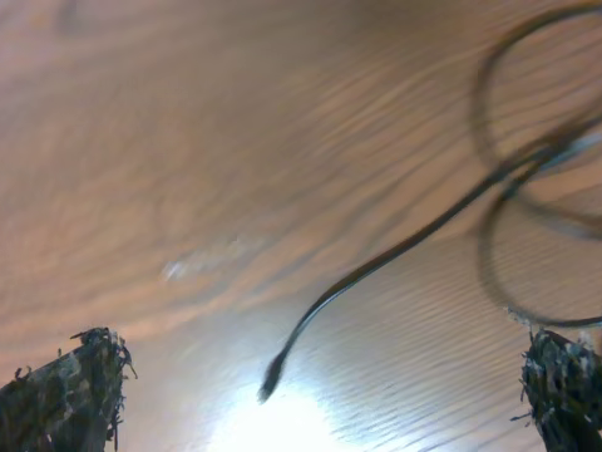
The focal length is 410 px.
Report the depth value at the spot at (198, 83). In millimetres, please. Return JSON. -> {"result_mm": 314}
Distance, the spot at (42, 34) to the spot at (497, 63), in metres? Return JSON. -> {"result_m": 0.35}
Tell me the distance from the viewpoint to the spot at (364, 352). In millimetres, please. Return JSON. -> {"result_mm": 304}
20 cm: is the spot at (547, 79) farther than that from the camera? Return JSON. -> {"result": true}
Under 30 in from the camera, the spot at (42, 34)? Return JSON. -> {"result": true}
